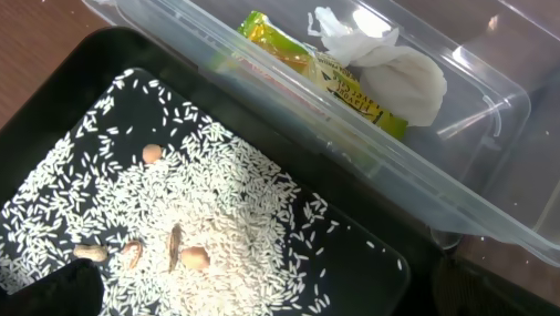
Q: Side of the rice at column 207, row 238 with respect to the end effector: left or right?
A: left
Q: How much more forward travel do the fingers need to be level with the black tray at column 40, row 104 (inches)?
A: 5.5 inches
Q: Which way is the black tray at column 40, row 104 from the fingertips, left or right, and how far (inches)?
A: left by 5.4 inches
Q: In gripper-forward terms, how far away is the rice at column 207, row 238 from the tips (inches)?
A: 4.5 inches
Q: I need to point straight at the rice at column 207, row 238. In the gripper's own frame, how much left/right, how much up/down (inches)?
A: left by 1.5 inches / down by 3.3 inches
